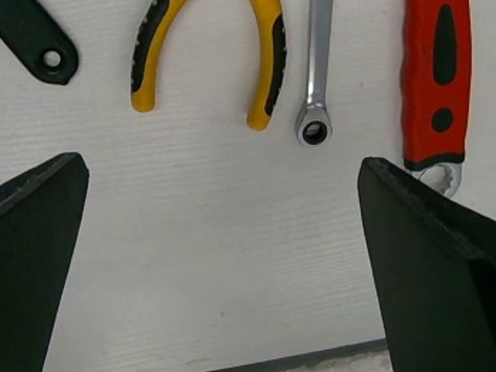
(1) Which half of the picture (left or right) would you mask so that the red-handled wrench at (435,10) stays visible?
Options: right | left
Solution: left
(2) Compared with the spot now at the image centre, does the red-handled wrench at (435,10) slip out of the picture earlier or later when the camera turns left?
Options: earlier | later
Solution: earlier
